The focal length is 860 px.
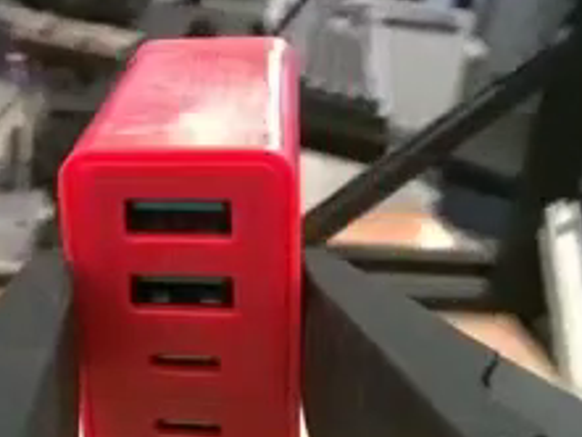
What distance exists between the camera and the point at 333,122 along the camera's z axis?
2.807 ft

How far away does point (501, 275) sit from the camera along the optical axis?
741 millimetres

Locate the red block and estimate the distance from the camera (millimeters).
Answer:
[180, 256], 96 millimeters

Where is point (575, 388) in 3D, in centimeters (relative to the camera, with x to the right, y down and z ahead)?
(19.6, 11.9, 68.0)

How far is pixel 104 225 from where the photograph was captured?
9.4cm

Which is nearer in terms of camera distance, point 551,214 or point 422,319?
point 422,319

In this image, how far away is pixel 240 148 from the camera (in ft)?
0.304

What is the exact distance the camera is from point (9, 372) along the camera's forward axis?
7.1cm

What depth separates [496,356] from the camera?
0.269ft

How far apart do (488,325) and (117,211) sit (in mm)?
669

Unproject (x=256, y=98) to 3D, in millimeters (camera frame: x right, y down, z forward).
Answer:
(-5, -15, 109)

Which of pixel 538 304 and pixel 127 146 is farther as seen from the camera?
pixel 538 304

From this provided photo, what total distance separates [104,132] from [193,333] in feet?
0.083

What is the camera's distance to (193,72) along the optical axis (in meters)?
0.120

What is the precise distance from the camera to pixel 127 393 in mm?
101

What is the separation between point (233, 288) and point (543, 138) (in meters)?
0.621

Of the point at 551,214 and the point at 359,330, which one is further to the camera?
the point at 551,214
